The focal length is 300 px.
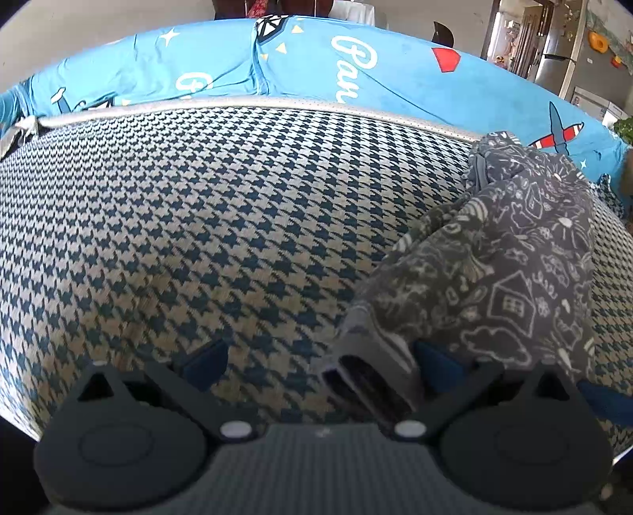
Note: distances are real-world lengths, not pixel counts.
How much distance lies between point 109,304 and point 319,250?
0.168 meters

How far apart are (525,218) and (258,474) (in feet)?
1.034

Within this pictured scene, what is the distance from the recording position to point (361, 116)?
44.8 cm

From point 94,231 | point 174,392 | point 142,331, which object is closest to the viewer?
point 174,392

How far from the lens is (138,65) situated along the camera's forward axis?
390mm

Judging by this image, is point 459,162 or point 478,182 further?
point 459,162

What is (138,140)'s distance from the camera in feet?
1.126

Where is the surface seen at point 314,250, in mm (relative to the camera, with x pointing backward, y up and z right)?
(-232, 17, -7)

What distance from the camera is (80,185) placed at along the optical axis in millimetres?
271

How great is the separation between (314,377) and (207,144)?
32.0cm

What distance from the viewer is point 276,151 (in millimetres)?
334

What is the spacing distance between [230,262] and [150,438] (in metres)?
0.172

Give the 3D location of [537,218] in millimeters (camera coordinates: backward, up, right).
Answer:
(-251, 59, 230)

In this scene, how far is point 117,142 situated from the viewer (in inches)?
13.48

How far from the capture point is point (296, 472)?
0.047 meters

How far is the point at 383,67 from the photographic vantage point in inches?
16.42

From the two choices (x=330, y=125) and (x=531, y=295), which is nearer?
(x=531, y=295)

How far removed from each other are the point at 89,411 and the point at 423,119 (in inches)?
22.24

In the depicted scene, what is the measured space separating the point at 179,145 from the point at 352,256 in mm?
282

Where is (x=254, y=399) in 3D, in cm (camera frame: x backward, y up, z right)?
(-14.8, -6.9, -3.7)

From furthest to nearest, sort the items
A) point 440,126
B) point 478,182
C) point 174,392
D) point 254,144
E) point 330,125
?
point 440,126
point 330,125
point 254,144
point 478,182
point 174,392

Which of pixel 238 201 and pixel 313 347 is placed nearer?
pixel 313 347

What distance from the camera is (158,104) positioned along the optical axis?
42.5 centimetres
